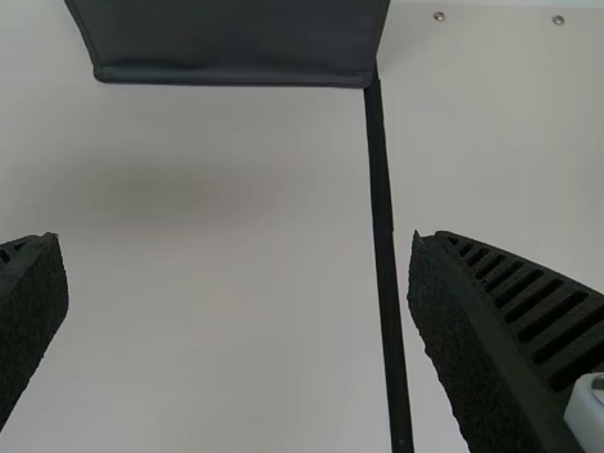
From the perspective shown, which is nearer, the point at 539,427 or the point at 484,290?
the point at 539,427

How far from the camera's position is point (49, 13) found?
55.7 centimetres

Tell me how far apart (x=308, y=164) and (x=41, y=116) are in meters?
0.280

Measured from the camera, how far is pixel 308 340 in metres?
0.430

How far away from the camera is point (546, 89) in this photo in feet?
1.819

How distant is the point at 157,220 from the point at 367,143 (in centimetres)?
22.1

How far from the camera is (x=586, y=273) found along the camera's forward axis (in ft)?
1.545

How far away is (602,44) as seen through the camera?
58.5cm

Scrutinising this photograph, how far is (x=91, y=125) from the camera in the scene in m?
0.501

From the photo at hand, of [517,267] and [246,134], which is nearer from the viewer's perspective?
[517,267]

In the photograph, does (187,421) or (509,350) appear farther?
(187,421)

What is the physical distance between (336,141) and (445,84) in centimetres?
14.3

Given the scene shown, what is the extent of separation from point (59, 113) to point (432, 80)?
0.398 metres

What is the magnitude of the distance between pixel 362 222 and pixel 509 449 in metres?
0.406

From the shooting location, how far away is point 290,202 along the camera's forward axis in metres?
0.481

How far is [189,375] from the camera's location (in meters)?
0.412

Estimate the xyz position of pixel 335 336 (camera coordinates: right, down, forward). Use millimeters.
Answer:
(28, 94, 433)

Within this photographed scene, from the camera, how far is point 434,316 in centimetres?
10.4

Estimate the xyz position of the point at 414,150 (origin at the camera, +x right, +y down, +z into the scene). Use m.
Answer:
(0.113, -0.076, 0.513)

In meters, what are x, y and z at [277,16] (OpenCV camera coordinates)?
(-0.023, -0.194, 0.460)

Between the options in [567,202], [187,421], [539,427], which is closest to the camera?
[539,427]

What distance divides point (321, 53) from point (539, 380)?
18.70 inches

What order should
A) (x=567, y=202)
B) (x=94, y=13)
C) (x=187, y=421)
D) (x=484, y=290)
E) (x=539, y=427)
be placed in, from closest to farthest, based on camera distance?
1. (x=539, y=427)
2. (x=484, y=290)
3. (x=187, y=421)
4. (x=94, y=13)
5. (x=567, y=202)
